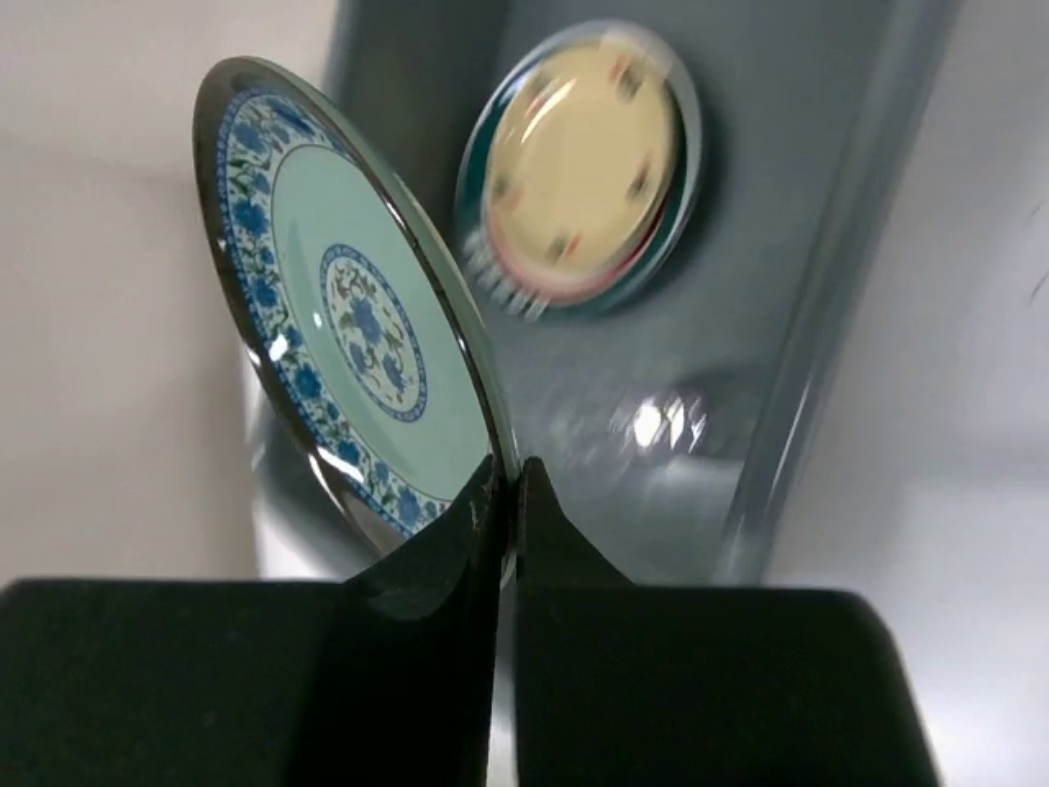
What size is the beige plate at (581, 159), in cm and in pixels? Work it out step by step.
Physical span ≈ 15.2 cm
Opposite edges: (556, 267), (608, 42)
Span in pixels = √((608 - 556)² + (267 - 42)²) = 231 px
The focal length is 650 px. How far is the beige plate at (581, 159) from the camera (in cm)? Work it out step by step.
Distance from the camera = focal length · physical span / span in pixels = 650 · 15.2 / 231 = 42.8 cm
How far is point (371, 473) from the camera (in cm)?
21.3
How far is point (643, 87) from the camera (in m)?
0.41
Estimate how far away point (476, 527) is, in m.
0.10
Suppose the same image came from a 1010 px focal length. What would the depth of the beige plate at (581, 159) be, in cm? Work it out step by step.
Distance from the camera = focal length · physical span / span in pixels = 1010 · 15.2 / 231 = 66.5 cm
